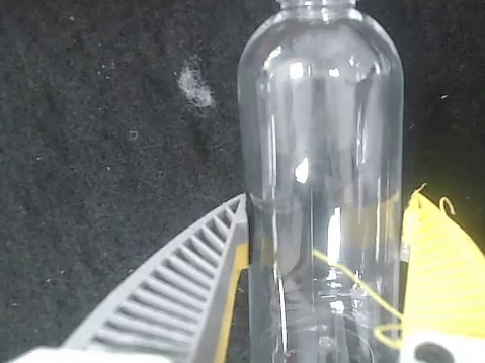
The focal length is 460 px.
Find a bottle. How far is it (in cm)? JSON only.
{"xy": [321, 74], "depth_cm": 10.5}
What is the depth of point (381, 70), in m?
0.110
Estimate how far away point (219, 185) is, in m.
0.150
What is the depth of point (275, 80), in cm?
10.8
